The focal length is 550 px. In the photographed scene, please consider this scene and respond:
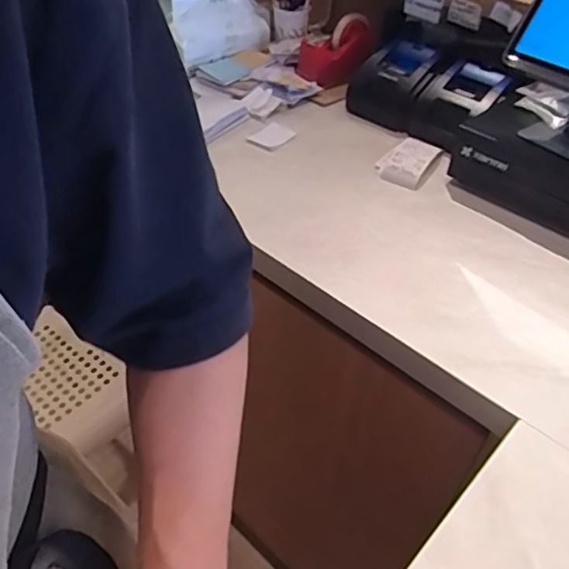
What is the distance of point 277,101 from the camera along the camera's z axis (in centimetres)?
97.9

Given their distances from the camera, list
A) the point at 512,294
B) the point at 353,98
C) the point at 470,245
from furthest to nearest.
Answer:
the point at 353,98 > the point at 470,245 > the point at 512,294

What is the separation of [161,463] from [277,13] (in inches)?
40.77

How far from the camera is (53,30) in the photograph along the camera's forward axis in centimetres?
20.7

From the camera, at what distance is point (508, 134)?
794 millimetres

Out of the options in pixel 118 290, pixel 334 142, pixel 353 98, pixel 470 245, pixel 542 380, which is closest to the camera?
pixel 118 290

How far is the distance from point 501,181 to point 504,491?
486mm

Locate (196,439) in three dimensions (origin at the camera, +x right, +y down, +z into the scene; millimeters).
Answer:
(-54, 94, 334)

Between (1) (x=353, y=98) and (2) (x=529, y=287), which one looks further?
(1) (x=353, y=98)

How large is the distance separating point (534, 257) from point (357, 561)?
0.468m

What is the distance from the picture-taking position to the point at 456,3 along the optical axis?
0.921 meters

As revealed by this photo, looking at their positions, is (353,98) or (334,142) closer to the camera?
(334,142)

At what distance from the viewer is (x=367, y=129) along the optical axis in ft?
3.219

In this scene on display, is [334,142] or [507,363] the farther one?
[334,142]

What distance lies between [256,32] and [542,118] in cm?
61.1

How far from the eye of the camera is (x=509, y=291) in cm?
66.2

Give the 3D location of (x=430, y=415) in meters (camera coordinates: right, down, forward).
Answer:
(0.164, 0.148, 0.617)

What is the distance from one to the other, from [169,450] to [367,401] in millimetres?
391

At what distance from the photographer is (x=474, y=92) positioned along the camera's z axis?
93.0cm

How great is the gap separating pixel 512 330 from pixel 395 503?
10.40 inches

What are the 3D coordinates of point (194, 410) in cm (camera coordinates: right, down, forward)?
(-5.5, 7.7, 33.5)

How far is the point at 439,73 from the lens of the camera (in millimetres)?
958

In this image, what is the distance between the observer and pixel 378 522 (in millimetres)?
714
